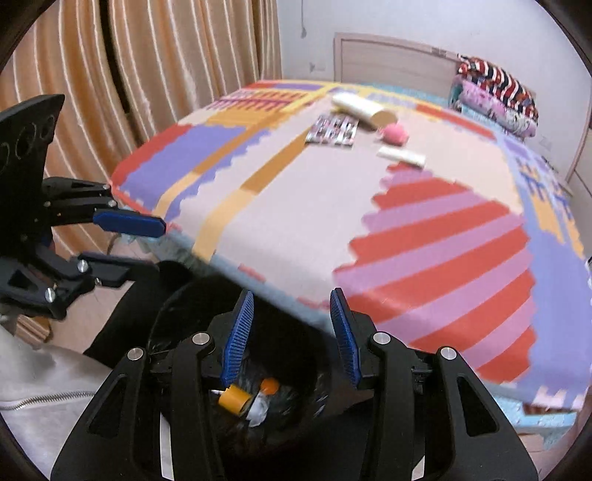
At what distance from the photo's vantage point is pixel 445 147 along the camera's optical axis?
0.247 meters

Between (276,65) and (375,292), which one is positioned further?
(276,65)

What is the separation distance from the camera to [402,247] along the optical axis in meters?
0.158

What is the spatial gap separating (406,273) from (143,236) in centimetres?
19.3

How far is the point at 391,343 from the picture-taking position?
0.230 ft

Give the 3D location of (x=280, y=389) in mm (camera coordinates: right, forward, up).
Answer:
(-25, 322, -247)

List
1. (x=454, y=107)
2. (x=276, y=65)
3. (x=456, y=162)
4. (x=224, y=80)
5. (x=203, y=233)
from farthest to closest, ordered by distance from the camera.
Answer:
(x=276, y=65), (x=224, y=80), (x=454, y=107), (x=456, y=162), (x=203, y=233)

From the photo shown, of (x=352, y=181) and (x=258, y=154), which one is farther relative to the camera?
(x=258, y=154)

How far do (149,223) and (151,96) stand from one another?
56.50 inches

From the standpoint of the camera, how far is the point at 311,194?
0.666 feet

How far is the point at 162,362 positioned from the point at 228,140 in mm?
305

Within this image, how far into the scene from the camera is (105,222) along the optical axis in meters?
0.121

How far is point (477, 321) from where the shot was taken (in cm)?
11.3

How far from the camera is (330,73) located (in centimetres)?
169.7

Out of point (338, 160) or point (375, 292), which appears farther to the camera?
point (338, 160)

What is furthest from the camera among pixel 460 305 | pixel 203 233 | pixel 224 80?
pixel 224 80

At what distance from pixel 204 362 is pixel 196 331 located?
0.297 metres

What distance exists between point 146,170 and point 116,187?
70 mm

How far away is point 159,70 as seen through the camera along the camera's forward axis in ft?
2.938

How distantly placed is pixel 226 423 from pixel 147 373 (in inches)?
12.97

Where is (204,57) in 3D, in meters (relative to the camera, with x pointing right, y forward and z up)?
(-0.631, 1.094, 1.275)

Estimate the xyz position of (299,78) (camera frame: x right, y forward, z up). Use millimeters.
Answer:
(34, 1877, 1653)

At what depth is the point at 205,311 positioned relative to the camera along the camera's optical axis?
0.315 metres
